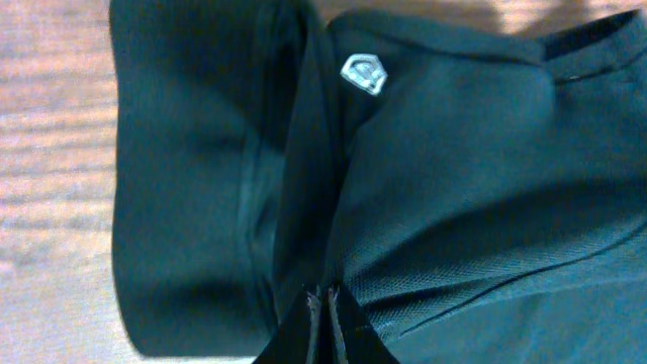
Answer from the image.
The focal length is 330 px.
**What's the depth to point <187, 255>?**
16.6 cm

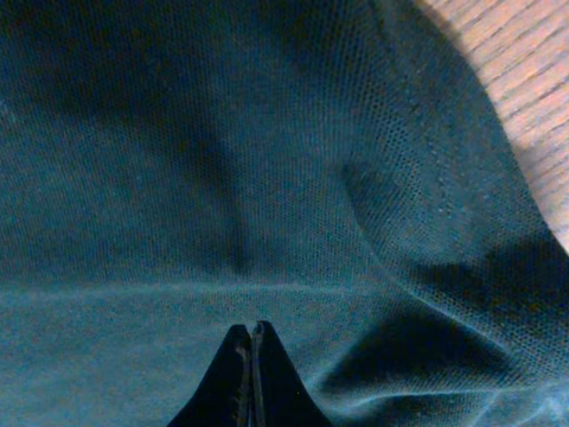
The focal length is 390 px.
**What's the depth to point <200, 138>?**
8.9 cm

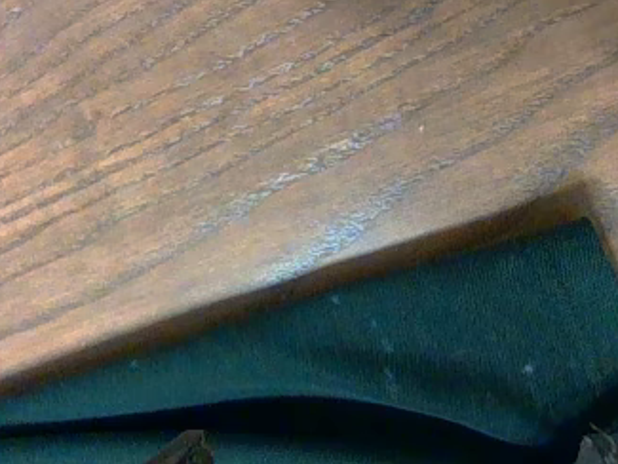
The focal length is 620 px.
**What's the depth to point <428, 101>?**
17.9 cm

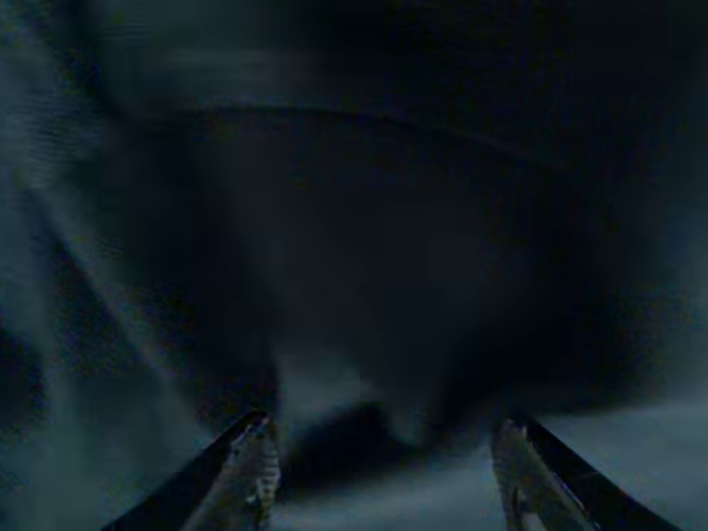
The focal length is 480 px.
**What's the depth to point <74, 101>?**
8.4 cm

